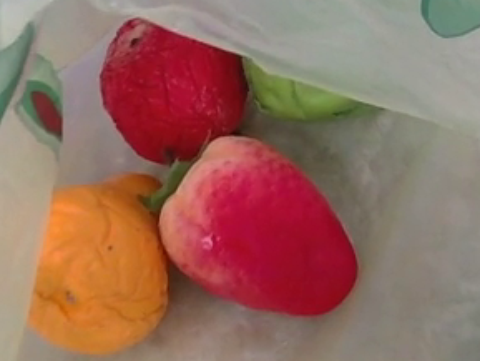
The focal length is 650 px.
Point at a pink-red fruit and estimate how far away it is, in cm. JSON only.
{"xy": [256, 223], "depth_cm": 23.1}
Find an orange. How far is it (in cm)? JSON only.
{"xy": [95, 268], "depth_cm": 23.4}
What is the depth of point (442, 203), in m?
0.250
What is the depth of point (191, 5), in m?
0.147
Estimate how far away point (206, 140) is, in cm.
27.4
